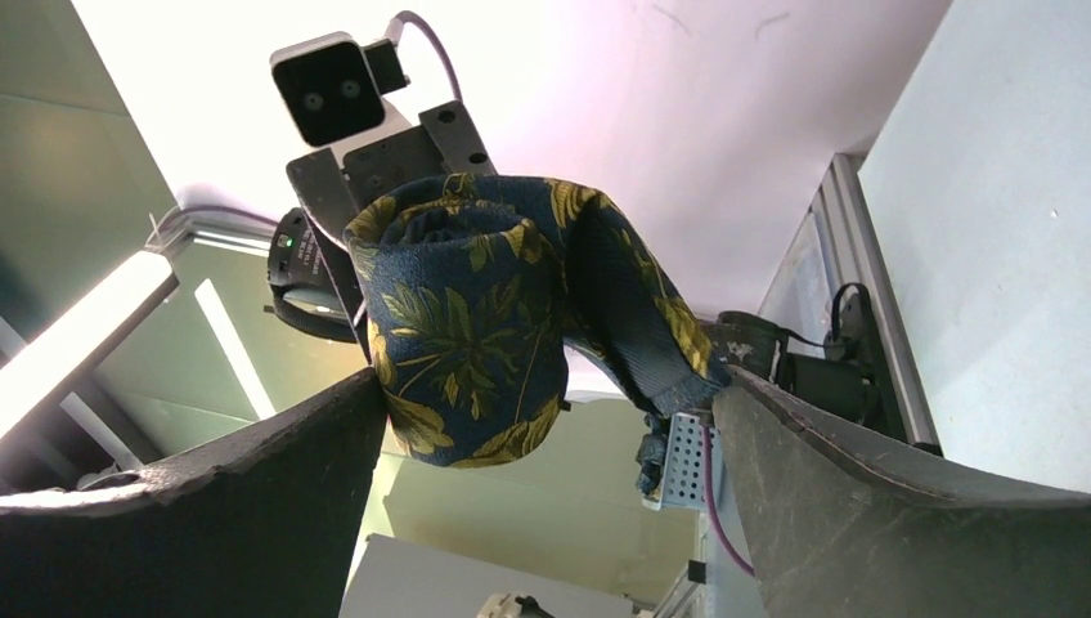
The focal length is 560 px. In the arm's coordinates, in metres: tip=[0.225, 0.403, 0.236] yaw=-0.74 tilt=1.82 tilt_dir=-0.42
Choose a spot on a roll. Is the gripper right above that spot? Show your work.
Roll: pixel (465, 322)
Where the gripper would land: (635, 398)
Gap right in the picture ≈ 0.000 m
Gap up in the picture ≈ -0.028 m, after correcting for the viewing angle (in raw pixels, the point is above the landing spot)
Picture right, in the arm's axes = (cos(yaw), sin(yaw)) = (cos(-0.74), sin(-0.74)) = (0.738, -0.674)
Picture up, in the arm's axes = (-sin(yaw), cos(yaw)) = (0.674, 0.738)
Move = gap right × picture right + gap up × picture up = 0.000 × (0.738, -0.674) + (-0.028) × (0.674, 0.738) = (-0.019, -0.021) m
Goal = tip + move = (0.225, 0.403) + (-0.019, -0.021) = (0.206, 0.382) m
Distance to move = √((-0.019)² + (-0.021)²) = 0.028 m
Lined up (within 0.02 m)? 0.028 ≥ 0.02, so no
